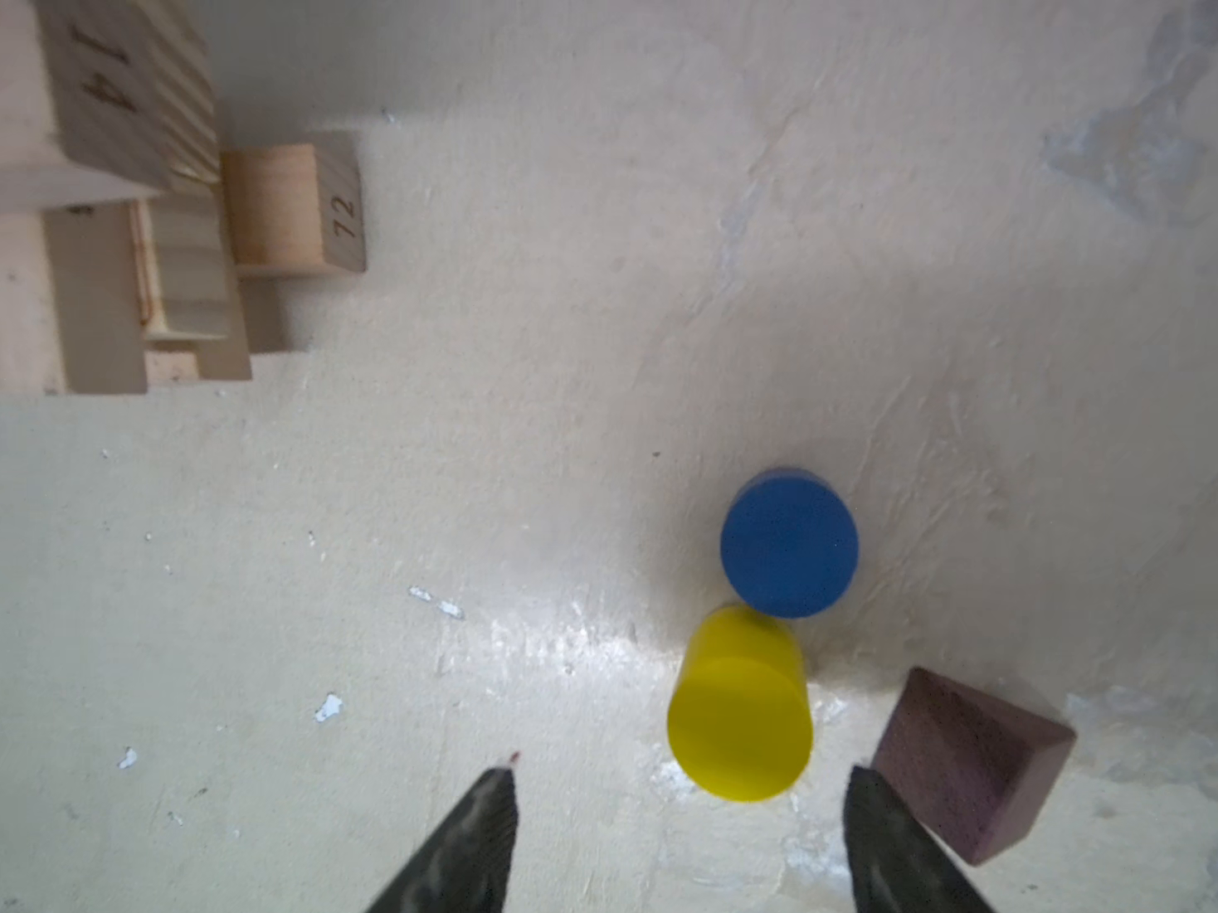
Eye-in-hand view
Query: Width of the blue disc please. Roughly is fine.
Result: ~29 mm
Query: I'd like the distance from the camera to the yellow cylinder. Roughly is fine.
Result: ~114 mm
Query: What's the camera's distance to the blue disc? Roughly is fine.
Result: ~122 mm
